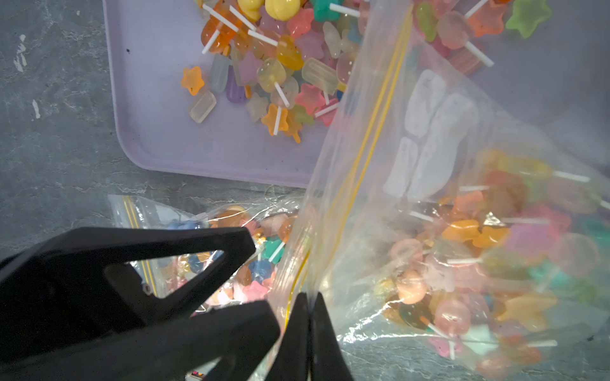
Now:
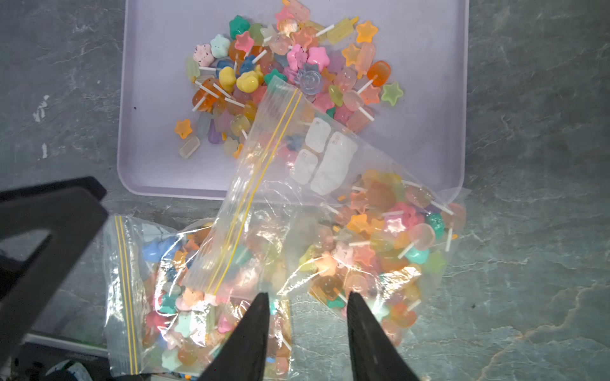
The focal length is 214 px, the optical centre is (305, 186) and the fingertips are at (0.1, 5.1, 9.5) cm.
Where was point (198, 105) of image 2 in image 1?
[209, 44]
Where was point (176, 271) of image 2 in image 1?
[202, 263]
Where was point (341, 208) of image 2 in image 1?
[438, 211]
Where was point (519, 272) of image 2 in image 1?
out of view
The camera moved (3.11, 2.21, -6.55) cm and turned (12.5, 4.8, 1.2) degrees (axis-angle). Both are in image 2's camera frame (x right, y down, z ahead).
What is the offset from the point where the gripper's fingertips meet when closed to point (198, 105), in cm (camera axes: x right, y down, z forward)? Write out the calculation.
Same point in image 1: (209, 44)
Lens distortion: small
With the camera's turn undone = (209, 44) rotated by (-12.5, -4.8, -1.2) degrees = (196, 102)
Parallax in y = 102 - 105 = -3 px, too small to triangulate
Depth ~ 25.3 cm
Right of the camera ~ -12.7 cm
Down from the camera ~ -8.9 cm
Offset = (right, down, depth) - fingertips = (-12.7, -8.9, 25.3) - (0.1, 5.1, 9.5) = (-12.8, -14.0, 15.8) cm
Between the fingers? no
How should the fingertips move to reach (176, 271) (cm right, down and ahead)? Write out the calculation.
Same point in image 1: (202, 263)
Lens distortion: small
With the camera's turn undone = (202, 263) rotated by (-12.5, -4.8, -1.2) degrees = (167, 330)
Parallax in y = 330 - 271 = 59 px
Pixels from centre = 330 - 186 = 144 px
Depth = (focal length * move down - pixels from centre * move ahead) / parallax = (214 * 2.21 - 144 * (-6.55)) / 59 = (472.94 - (-943.2)) / 59 = 1416.14 / 59 = 24.0 cm
Right of the camera ~ -14.4 cm
Down from the camera ~ 9.0 cm
Offset = (right, down, depth) - fingertips = (-14.4, 9.0, 24.0) - (0.1, 5.1, 9.5) = (-14.5, 3.9, 14.5) cm
Between the fingers? no
